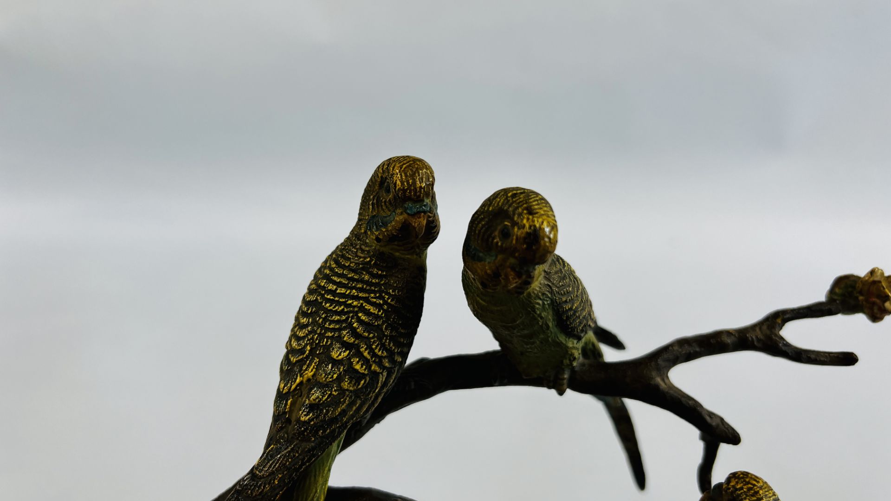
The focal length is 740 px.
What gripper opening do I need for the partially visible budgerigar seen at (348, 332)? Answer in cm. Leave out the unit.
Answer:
2.9
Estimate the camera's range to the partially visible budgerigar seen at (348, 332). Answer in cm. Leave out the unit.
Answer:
17.9
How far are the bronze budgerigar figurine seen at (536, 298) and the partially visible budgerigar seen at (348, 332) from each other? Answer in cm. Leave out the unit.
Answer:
4.7
